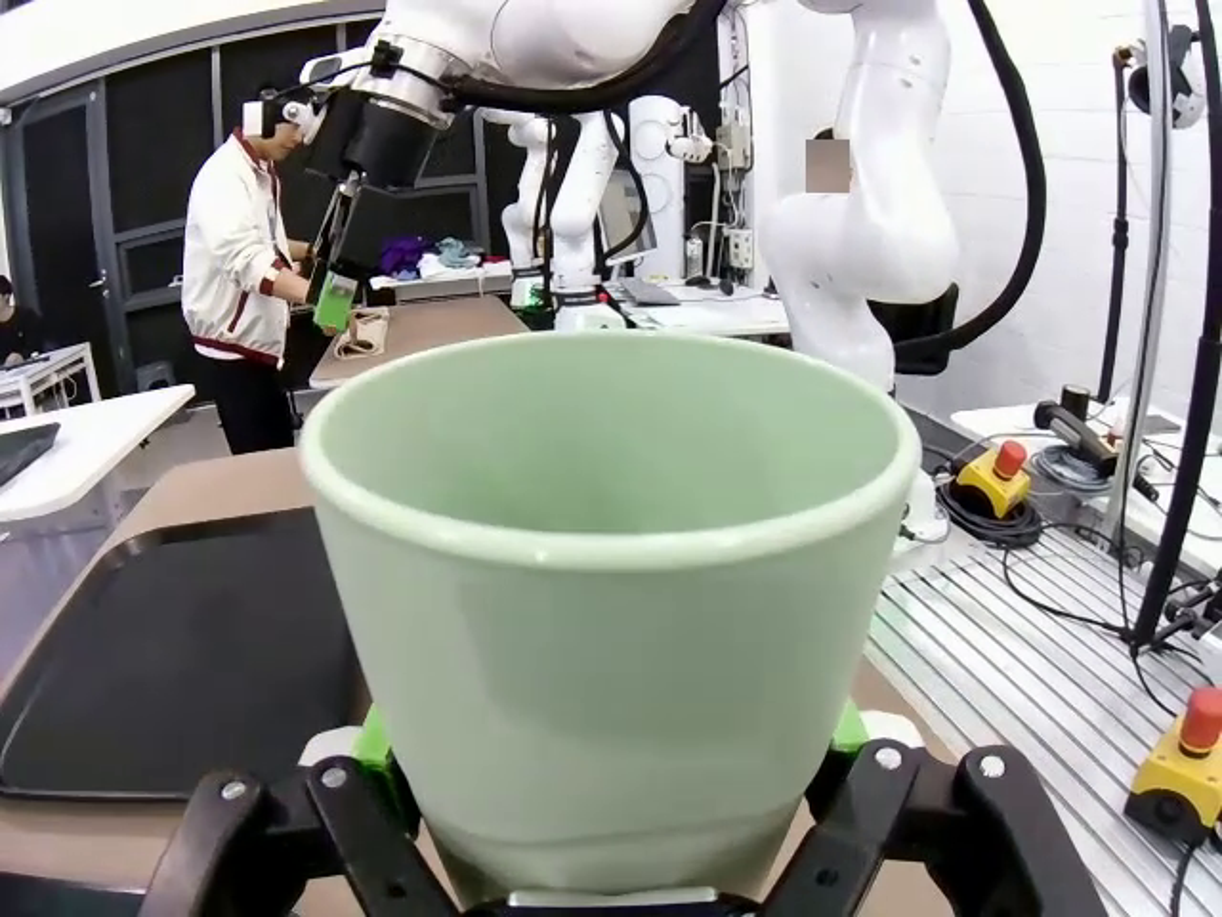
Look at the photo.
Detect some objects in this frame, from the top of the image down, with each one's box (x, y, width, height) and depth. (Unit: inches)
1. purple cloth: [380, 237, 53, 40]; 146.4 in
2. laptop: [619, 277, 63, 29]; 91.7 in
3. black handheld tool: [1035, 401, 84, 75]; 34.1 in
4. laptop: [0, 422, 59, 65]; 32.3 in
5. black tray: [0, 510, 359, 290]; 15.6 in

